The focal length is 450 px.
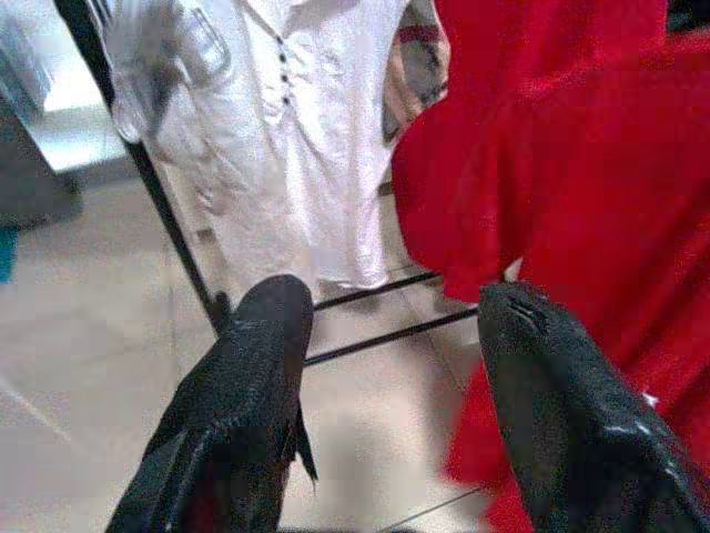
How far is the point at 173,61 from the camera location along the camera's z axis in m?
0.46

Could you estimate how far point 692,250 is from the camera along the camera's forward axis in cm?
24.6

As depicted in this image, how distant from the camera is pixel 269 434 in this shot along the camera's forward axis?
2.66 inches

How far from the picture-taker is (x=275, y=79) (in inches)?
23.55

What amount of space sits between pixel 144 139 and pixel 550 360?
0.60 meters

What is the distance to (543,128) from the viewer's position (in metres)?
0.28

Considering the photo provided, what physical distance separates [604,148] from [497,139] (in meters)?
0.07

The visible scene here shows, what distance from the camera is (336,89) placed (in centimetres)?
57.9

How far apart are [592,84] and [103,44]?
499 millimetres

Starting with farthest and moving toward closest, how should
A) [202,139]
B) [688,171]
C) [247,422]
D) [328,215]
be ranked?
[328,215]
[202,139]
[688,171]
[247,422]

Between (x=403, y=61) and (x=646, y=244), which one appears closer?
(x=646, y=244)

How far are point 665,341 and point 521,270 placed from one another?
107 mm

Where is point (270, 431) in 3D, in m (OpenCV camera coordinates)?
(-0.013, 0.025, 0.068)

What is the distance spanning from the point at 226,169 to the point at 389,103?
212mm

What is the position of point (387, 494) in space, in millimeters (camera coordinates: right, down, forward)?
(52, 405, 800)

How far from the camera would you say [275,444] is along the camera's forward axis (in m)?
0.07

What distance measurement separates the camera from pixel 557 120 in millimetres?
274

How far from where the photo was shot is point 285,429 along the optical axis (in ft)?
0.25

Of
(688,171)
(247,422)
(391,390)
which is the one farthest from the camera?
(391,390)

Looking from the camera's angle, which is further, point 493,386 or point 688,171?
point 688,171

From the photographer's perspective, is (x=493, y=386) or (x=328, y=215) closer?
(x=493, y=386)

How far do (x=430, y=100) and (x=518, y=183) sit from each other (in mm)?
261

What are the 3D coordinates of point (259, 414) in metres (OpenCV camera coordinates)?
(-0.014, 0.021, 0.063)
